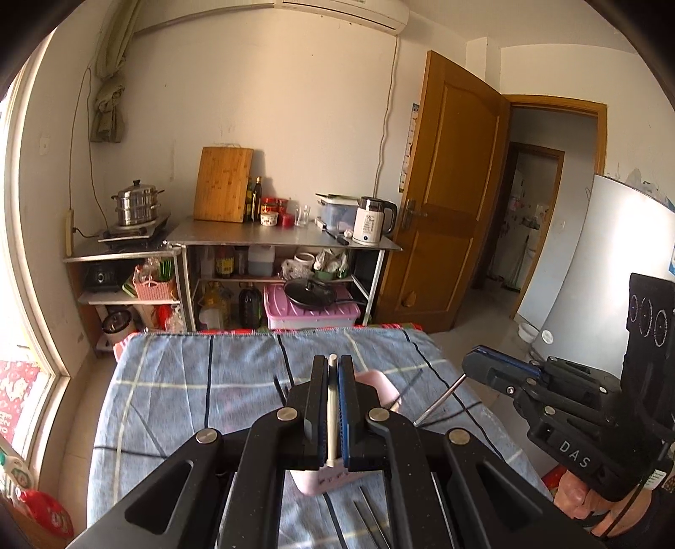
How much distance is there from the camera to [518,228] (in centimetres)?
293.8

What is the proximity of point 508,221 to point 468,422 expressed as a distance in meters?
3.404

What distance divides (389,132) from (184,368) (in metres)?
1.723

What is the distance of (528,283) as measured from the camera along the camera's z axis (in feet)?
7.503

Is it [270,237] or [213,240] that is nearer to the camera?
[213,240]

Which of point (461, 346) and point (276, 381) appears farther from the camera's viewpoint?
point (461, 346)

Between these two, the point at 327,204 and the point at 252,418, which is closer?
the point at 252,418

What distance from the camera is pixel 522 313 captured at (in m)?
2.369

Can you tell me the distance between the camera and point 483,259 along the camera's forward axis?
2.937m

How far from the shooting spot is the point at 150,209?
102.1 centimetres

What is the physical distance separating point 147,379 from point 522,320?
125.48 inches

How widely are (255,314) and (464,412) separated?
4.638 feet

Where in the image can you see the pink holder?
(382,387)

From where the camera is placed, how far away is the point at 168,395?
1.261 feet

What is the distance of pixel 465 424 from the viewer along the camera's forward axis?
428 mm

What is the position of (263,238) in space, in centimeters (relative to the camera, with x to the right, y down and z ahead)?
(-33.9, -27.5, 119.8)

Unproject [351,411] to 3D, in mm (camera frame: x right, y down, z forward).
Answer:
(6, 39, 81)

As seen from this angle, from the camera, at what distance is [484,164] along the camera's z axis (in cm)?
135.7
